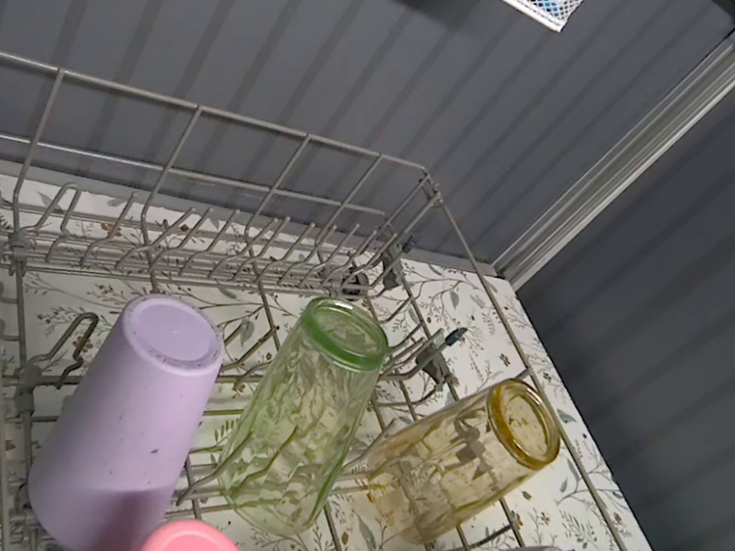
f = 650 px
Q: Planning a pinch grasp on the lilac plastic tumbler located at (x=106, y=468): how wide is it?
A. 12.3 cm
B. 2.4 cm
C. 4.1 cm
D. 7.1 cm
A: D
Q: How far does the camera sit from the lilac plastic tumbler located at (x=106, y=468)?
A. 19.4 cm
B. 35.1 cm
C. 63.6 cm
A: B
